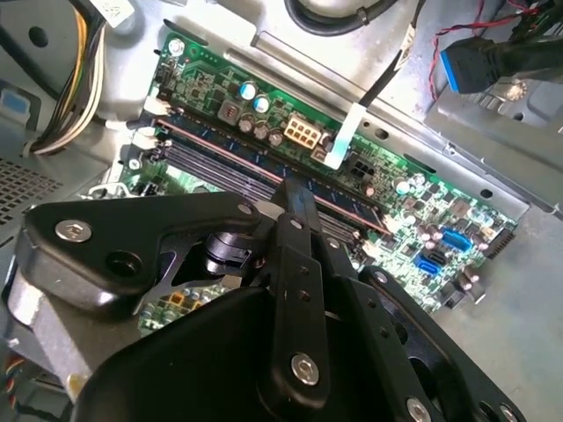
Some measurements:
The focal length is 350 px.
> If you stretched a string from pixel [254, 178] straight to pixel [522, 236], how long would it be? A rough figure will do.
About 18 cm.
> Depth comparison between pixel [522, 236] and pixel [170, 121]: which is farther?
Pixel [522, 236].
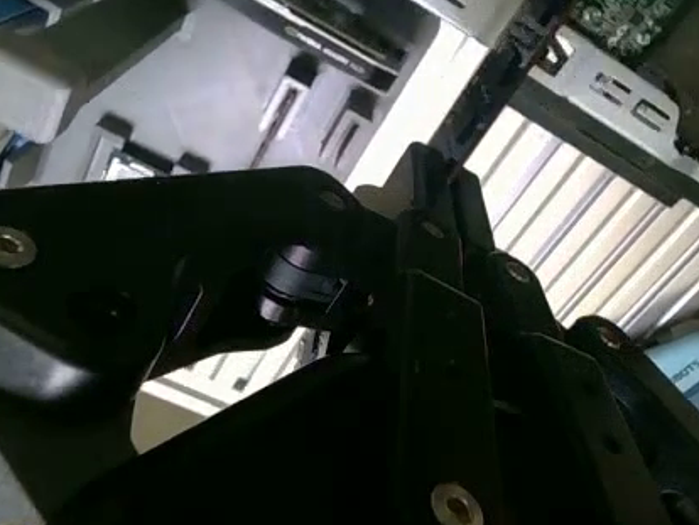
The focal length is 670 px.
> If you stretched a string from pixel [446, 505] straight to pixel [531, 218], how long would it be? A rough figure will do.
About 35 cm.
> Depth comparison between pixel [120, 115] and pixel [453, 436]: which is farther?
Pixel [120, 115].
